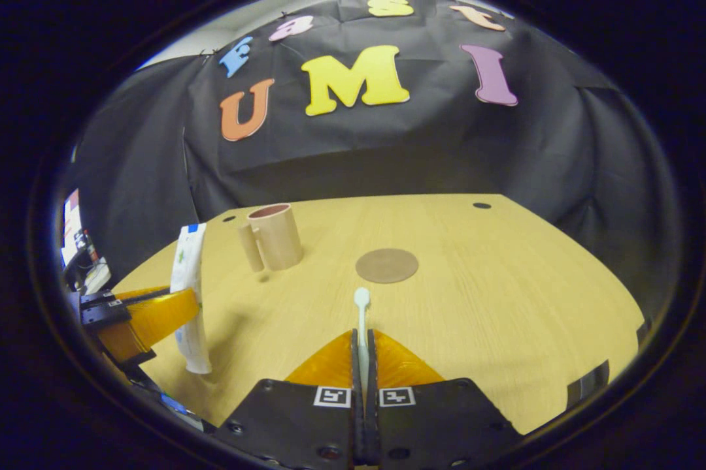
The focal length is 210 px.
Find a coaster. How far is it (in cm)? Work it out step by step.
Position in the image: (387, 265)
Edge pixels: (355, 266), (418, 266)
Apparent span = 418 - 355 = 63 px
Physical span ≈ 9.7 cm
Depth = focal length × physical span / apparent span = 210 × 9.7 / 63 = 32.3 cm
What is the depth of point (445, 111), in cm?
48.2
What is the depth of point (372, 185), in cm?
69.5
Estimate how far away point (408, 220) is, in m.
0.490
